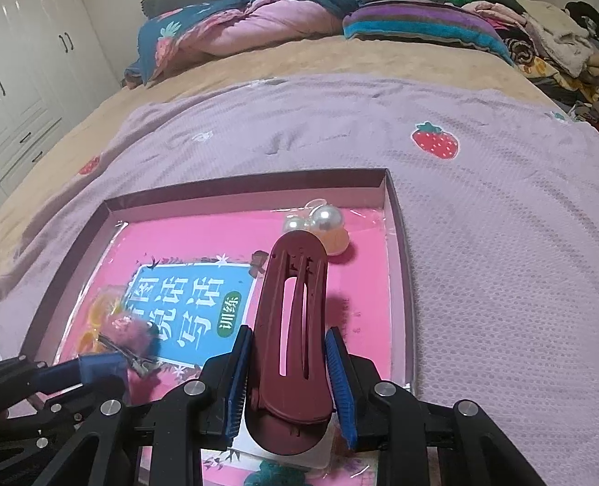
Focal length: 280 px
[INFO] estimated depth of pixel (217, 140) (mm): 359
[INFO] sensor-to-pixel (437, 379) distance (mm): 134
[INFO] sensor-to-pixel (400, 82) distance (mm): 419
